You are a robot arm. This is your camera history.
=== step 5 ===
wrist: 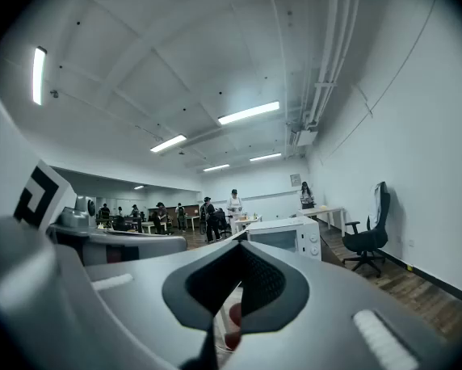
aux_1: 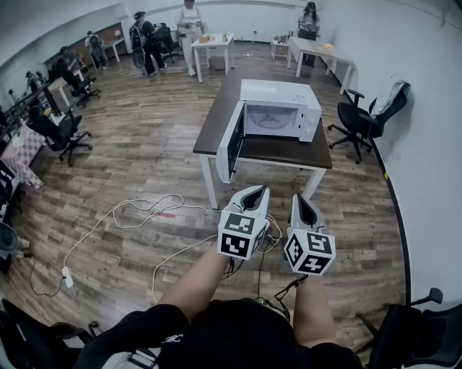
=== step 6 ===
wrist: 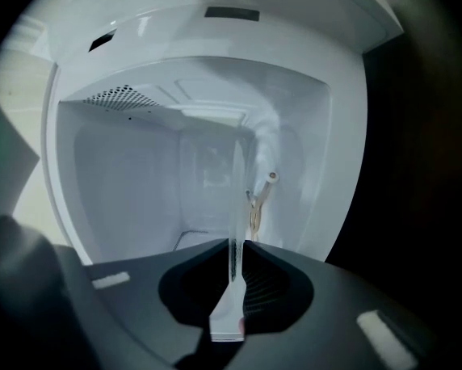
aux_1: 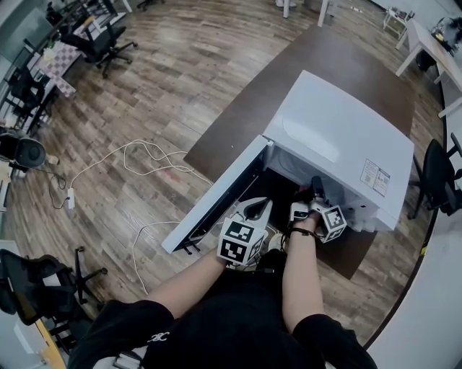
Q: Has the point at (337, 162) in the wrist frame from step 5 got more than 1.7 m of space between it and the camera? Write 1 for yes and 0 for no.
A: 1
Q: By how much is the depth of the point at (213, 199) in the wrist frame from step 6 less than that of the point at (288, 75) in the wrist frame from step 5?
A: 1.55 m
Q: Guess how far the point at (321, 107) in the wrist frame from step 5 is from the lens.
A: 1.79 m
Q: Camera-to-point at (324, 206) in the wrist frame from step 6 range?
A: 0.06 m
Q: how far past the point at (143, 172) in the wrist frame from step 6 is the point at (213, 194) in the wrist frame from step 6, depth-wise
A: 0.13 m
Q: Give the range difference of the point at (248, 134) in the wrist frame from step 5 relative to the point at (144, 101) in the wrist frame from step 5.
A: 1.56 m
